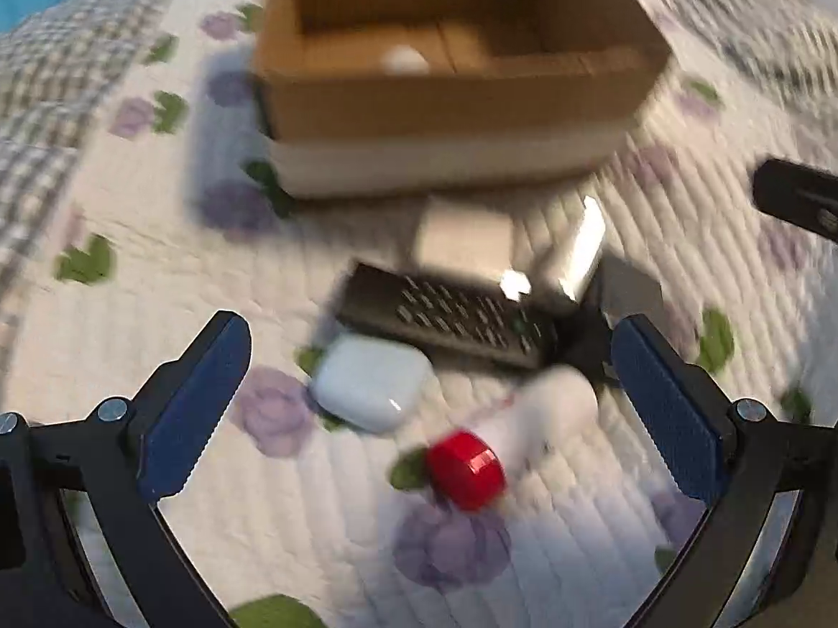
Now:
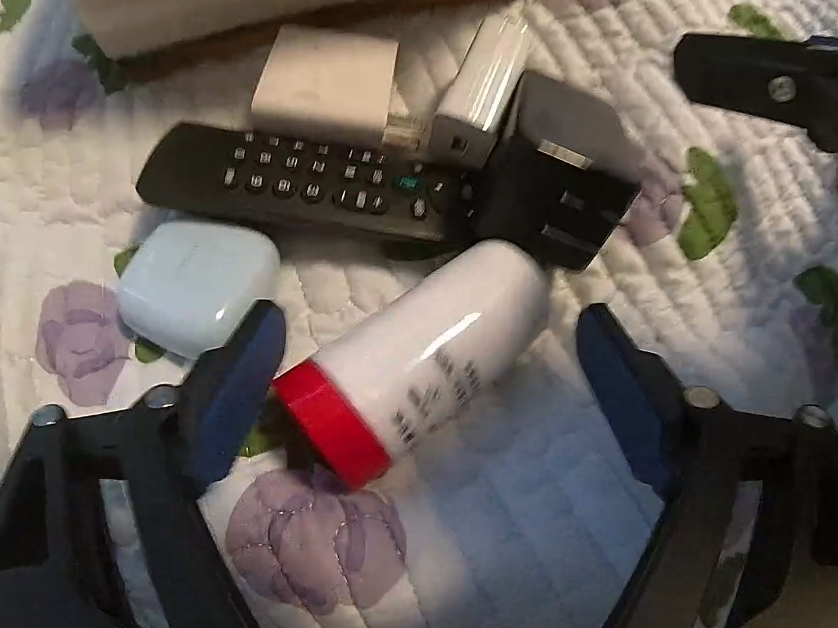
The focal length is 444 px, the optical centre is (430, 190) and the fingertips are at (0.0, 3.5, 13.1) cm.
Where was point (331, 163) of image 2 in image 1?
[470, 309]
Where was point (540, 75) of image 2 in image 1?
[612, 257]
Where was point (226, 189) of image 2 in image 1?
[401, 321]
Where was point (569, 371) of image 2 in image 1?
[609, 448]
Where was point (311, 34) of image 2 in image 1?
[452, 206]
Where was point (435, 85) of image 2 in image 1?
[534, 251]
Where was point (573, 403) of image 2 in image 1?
[612, 467]
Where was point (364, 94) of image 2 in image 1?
[490, 258]
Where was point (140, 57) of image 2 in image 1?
[314, 199]
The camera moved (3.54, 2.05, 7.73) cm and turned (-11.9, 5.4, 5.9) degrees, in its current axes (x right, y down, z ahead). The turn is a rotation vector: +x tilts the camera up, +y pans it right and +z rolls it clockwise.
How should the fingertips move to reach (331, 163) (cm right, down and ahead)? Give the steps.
In image 1: (470, 309)
Lens distortion: small
With the camera's turn undone = (470, 309) rotated by (11.9, -5.4, -5.9) degrees = (434, 211)
Disparity in x = 434 - 331 = 103 px
Pixels from centre = 434 - 430 = 4 px
Depth = (focal length · move right - pixels from centre · move ahead) / disparity = (444 · 3.54 - 4 · 7.73) / 103 = (1571.76 - 30.92) / 103 = 1540.84 / 103 = 15.0 cm
Right of the camera = (x - centre x) · depth / focal length = (331 - 430) · 15.0 / 444 = -3.3 cm
Down from the camera = (y - centre y) · depth / focal length = (163 - 190) · 15.0 / 444 = -0.9 cm
From the fingertips = (right, down, depth) - fingertips = (-3.3, -0.9, 15.0) - (0.0, 3.5, 13.1) = (-3.3, -4.4, 1.9) cm
Would closing now pinch that exact spot? no
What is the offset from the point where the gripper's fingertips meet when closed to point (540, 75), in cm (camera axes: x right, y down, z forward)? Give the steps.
In image 1: (612, 257)
Lens distortion: too large to triangulate
Estimated depth ≈ 15.5 cm
Right of the camera ≈ 4.0 cm
Down from the camera ≈ -4.2 cm
From the fingertips = (right, down, depth) - fingertips = (4.0, -4.2, 15.5) - (0.0, 3.5, 13.1) = (4.0, -7.7, 2.4) cm
Would closing now pinch that exact spot? no
